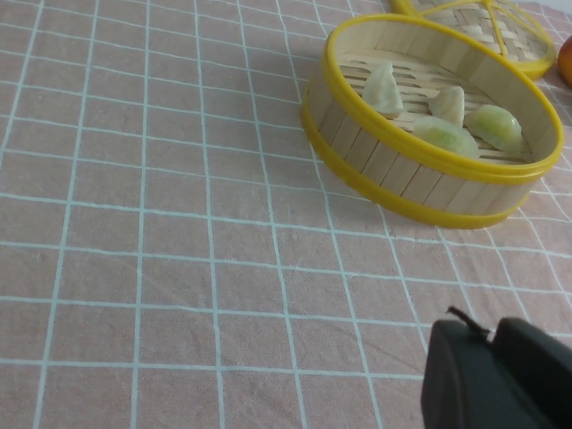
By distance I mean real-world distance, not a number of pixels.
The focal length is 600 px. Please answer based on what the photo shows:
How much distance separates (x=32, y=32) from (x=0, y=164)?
174 millimetres

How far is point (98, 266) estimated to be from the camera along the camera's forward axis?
379 millimetres

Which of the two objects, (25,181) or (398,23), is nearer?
(25,181)

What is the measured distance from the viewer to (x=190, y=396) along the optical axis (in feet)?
1.11

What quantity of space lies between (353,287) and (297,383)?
9.6cm

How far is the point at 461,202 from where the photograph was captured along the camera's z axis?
493mm

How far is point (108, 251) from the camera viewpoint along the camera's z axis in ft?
1.28

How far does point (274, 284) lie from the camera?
0.42m

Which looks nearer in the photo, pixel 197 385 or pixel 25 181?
pixel 197 385

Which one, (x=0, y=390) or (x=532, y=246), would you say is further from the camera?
(x=532, y=246)

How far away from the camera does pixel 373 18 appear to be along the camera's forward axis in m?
0.61

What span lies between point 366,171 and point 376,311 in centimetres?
12.4

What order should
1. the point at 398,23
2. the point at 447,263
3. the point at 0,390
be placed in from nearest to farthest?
1. the point at 0,390
2. the point at 447,263
3. the point at 398,23

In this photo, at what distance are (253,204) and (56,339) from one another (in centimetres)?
18.5

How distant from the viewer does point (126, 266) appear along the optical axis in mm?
386

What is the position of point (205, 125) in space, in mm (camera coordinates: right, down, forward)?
(-69, -77, 513)

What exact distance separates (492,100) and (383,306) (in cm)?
28.2

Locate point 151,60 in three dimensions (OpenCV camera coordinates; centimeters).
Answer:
(-12.5, -14.3, 55.3)

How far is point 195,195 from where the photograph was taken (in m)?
0.45

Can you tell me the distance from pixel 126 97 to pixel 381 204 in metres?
0.23

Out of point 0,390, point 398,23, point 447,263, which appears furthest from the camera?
point 398,23

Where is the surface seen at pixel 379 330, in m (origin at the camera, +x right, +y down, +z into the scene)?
(0.064, 0.080, 0.420)

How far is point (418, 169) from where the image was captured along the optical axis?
475 millimetres
